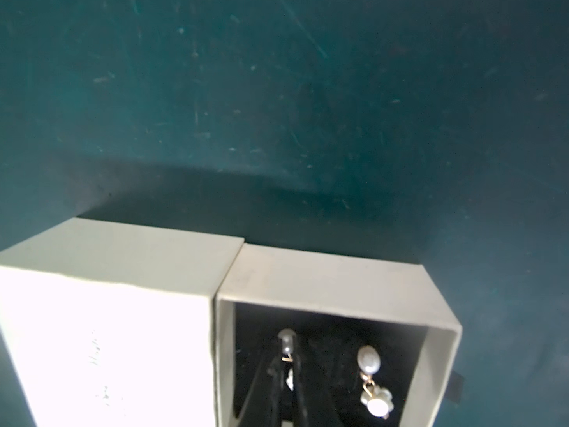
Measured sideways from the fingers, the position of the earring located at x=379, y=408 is 1.5 inches right.
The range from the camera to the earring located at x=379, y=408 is 3.9 inches.
